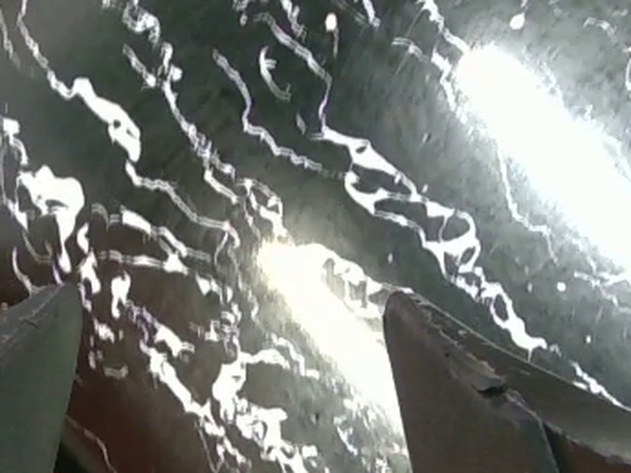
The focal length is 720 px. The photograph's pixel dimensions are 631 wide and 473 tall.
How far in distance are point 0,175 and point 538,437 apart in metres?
0.365

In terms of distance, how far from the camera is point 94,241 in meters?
0.383

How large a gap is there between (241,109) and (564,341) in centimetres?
20.3

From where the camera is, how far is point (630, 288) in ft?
1.217

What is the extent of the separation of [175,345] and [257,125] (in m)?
0.128

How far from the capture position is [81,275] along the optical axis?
387mm

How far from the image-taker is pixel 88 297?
1.274 ft

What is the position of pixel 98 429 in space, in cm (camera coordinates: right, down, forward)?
(-12.4, 11.0, 39.9)

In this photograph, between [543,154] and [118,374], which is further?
[118,374]

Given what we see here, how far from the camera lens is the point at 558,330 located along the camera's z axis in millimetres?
376

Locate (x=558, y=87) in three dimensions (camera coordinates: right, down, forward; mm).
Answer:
(117, -73, 359)

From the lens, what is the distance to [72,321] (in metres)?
0.141

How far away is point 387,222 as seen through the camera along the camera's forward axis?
1.224 ft

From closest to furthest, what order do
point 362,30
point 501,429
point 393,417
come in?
point 501,429
point 362,30
point 393,417

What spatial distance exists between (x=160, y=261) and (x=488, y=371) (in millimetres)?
301

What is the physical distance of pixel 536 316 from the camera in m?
0.376

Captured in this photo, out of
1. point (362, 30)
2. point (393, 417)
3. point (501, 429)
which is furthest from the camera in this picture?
point (393, 417)

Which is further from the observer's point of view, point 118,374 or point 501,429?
point 118,374

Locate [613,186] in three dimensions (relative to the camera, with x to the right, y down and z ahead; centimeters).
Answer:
(14.5, -2.5, 36.4)

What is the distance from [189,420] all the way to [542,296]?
0.198m

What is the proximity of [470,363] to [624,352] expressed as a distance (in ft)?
0.996

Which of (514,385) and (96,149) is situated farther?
(96,149)

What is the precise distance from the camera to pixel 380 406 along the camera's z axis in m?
0.387
